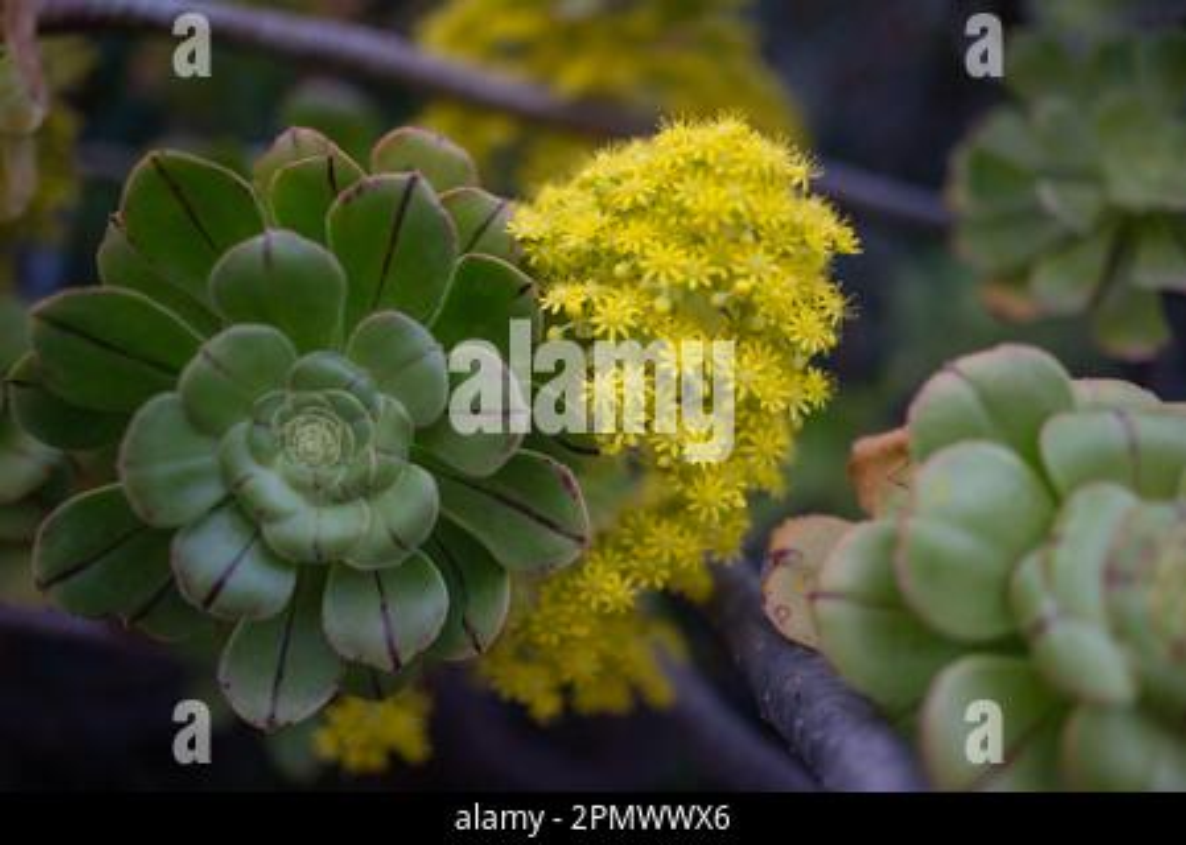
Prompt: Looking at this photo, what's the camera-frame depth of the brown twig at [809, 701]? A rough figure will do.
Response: Looks like 54 cm.

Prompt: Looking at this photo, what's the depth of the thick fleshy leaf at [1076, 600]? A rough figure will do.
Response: Looks like 49 cm.

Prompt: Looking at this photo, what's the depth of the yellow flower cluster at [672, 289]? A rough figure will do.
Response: Looks like 55 cm.

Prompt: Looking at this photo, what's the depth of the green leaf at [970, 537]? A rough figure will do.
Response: Looks like 50 cm.

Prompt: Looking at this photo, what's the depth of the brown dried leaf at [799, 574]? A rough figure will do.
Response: Looks like 57 cm.

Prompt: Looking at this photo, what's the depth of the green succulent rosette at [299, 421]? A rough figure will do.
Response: Looks like 55 cm.

